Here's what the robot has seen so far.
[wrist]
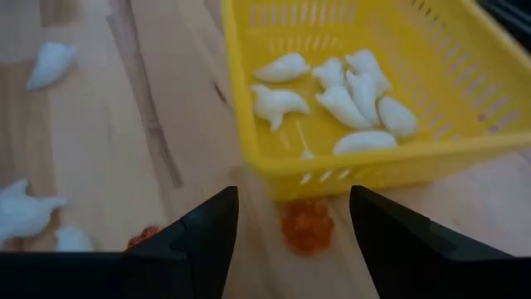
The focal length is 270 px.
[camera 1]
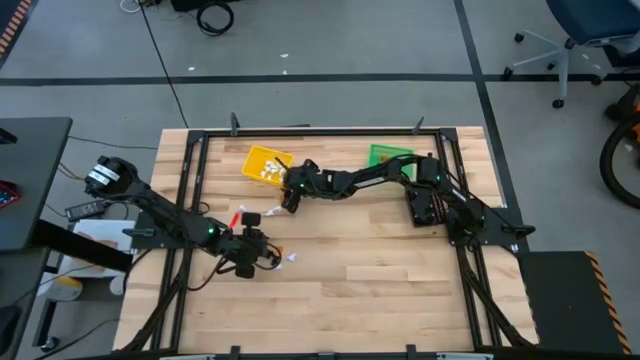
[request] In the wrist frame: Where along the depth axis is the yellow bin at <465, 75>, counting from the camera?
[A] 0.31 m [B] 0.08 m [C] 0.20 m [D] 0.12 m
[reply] [D]
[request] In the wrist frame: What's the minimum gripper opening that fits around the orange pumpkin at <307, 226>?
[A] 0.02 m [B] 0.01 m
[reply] [A]
